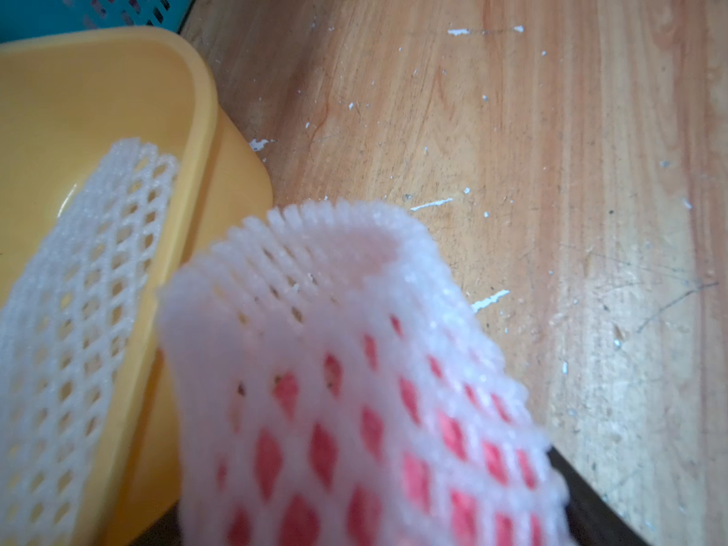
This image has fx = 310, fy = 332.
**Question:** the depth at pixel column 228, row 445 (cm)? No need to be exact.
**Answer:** 7 cm.

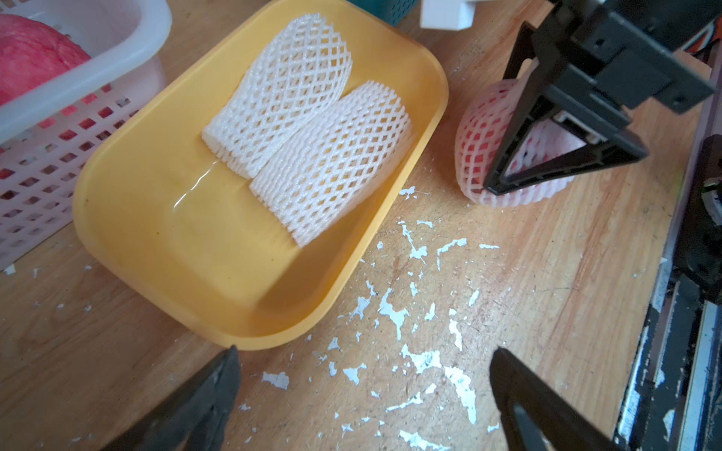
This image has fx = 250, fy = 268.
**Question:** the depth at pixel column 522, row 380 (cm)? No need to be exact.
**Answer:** 8 cm.

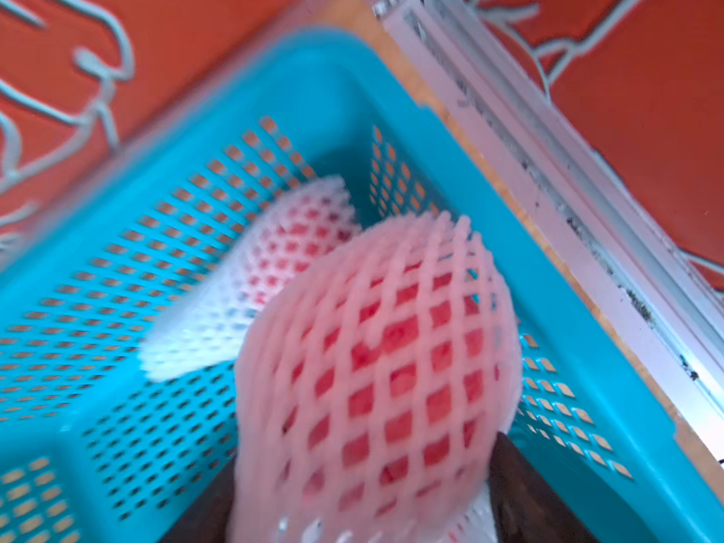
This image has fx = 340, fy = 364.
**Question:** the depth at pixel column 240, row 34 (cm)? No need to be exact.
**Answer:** 28 cm.

